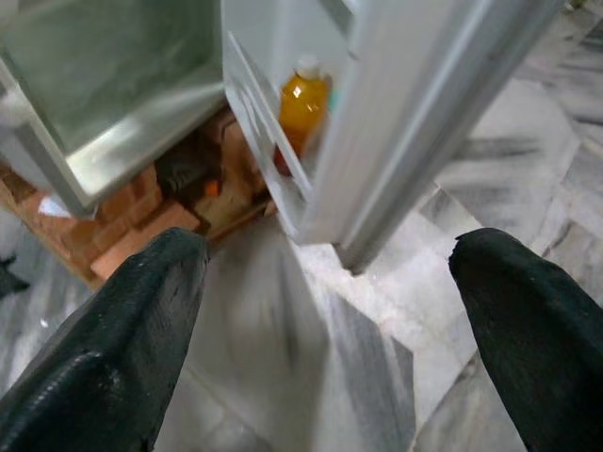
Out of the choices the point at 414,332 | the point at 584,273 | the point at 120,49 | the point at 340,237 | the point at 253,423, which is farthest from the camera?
the point at 584,273

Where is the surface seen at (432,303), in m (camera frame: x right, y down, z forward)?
(0.305, 0.185, 0.886)

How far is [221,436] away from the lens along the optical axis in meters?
0.702

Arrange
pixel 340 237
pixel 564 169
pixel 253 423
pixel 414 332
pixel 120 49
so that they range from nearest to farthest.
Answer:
pixel 340 237
pixel 120 49
pixel 253 423
pixel 414 332
pixel 564 169

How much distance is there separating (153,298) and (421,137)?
31.5 centimetres

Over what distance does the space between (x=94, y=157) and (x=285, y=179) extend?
1.077ft

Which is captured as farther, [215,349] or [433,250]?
[433,250]

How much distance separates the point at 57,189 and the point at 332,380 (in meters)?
0.594

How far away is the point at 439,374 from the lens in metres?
0.812

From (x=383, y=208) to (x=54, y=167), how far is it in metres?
0.422

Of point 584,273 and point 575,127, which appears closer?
point 584,273

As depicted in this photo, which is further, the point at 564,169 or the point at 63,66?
the point at 564,169

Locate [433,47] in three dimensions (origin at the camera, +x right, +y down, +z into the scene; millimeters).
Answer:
(95, -125, 272)

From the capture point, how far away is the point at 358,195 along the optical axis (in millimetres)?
408

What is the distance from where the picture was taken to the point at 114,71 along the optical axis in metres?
0.607

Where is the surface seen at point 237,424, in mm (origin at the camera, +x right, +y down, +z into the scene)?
(-116, 373, 715)

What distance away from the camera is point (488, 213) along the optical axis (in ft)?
3.419

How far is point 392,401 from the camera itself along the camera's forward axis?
775 millimetres

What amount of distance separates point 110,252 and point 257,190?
12.78 inches

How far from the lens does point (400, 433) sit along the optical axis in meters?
0.751

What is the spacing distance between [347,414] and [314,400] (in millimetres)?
70

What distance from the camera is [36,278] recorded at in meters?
0.769

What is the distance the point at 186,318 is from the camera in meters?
0.089
